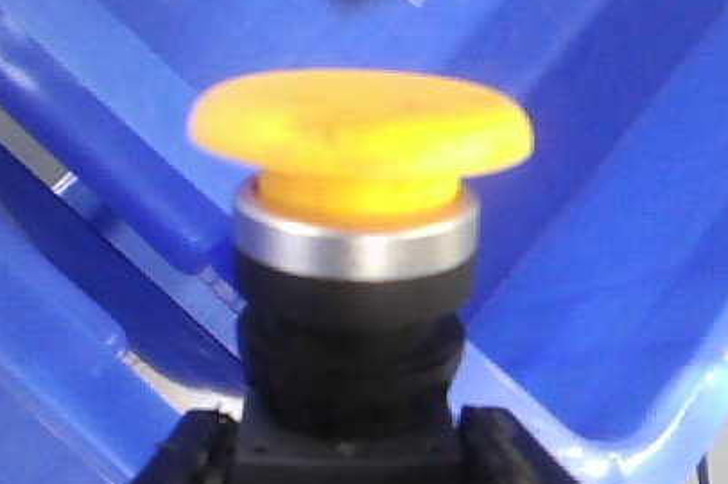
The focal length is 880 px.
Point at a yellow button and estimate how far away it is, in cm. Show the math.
Pixel: (354, 147)
Opposite edges: (203, 148), (531, 148)
Size in the image = 531 - 203 = 328 px
Real size ≈ 3.9 cm
Distance from the camera = focal length × real size / size in the image = 880 × 3.9 / 328 = 10.5 cm
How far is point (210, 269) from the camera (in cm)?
21.3
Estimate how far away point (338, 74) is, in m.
0.118
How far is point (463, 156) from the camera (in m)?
0.099
